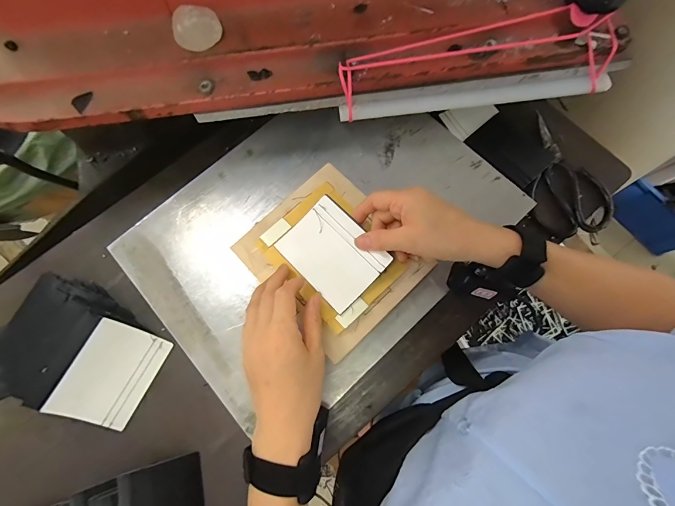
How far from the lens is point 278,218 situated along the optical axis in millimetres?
407

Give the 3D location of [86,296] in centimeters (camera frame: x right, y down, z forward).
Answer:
(-29.1, 5.0, 39.8)

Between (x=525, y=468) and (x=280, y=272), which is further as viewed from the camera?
(x=280, y=272)

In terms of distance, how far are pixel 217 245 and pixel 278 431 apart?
0.230 metres

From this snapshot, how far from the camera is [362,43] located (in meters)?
0.361

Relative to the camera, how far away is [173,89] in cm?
36.3

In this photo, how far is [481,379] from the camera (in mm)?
387

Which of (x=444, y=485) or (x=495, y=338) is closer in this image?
(x=444, y=485)

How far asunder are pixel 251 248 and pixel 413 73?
10.36 inches

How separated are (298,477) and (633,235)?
185.8cm

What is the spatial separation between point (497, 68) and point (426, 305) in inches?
10.62

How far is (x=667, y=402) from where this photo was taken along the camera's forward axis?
201mm

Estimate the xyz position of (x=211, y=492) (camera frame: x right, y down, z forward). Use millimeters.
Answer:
(-139, 263, 376)

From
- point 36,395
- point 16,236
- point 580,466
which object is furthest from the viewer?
point 16,236

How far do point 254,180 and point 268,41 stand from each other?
156 millimetres

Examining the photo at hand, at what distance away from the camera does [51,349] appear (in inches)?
15.06

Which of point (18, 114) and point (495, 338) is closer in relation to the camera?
point (18, 114)

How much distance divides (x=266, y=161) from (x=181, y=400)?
0.312 metres

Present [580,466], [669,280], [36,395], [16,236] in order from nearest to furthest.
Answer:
[580,466] → [669,280] → [36,395] → [16,236]

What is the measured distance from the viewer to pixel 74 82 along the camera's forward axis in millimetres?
368

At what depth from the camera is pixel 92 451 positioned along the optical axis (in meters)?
0.396

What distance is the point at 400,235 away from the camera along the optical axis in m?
0.328

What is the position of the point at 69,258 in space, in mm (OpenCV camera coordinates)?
(-354, 7, 453)
